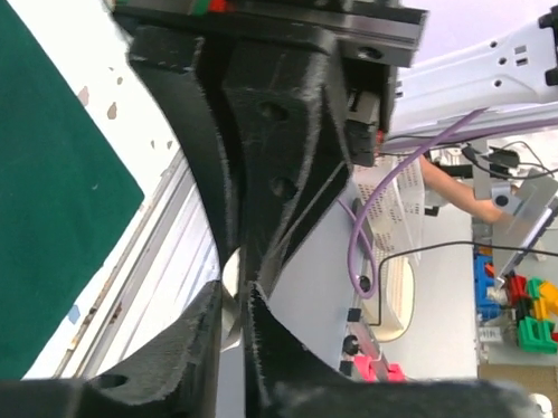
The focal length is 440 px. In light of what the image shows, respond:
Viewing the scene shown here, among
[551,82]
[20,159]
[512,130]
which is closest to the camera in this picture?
[20,159]

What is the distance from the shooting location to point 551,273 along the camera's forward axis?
2.493 meters

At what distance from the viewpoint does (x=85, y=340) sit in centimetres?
32.4

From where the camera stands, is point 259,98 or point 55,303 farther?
point 55,303

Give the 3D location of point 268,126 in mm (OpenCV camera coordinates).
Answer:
(-3, -21, 114)

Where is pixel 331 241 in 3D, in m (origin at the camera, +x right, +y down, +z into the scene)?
(0.099, 0.062, 0.832)

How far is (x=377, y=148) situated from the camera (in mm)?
171

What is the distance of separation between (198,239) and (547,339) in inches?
92.90

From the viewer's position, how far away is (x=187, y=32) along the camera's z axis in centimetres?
10.7

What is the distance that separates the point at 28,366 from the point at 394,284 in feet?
3.810

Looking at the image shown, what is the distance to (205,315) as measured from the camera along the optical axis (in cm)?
10.9

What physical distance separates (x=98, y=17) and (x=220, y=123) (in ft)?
1.021

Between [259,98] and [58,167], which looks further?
[58,167]

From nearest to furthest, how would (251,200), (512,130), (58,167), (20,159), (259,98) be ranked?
(259,98) → (251,200) → (20,159) → (58,167) → (512,130)

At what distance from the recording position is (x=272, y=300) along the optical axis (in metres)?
0.595

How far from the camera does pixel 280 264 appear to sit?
17.9 cm

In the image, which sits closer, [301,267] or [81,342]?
[81,342]

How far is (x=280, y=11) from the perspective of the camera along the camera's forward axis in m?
0.108

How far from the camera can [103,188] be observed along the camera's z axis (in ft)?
1.139

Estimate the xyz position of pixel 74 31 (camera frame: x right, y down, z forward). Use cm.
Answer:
(-16.4, -14.2, 34.1)

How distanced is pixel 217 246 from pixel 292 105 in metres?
0.075

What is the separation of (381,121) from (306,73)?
7.0 centimetres

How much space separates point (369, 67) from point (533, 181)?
32.64 inches
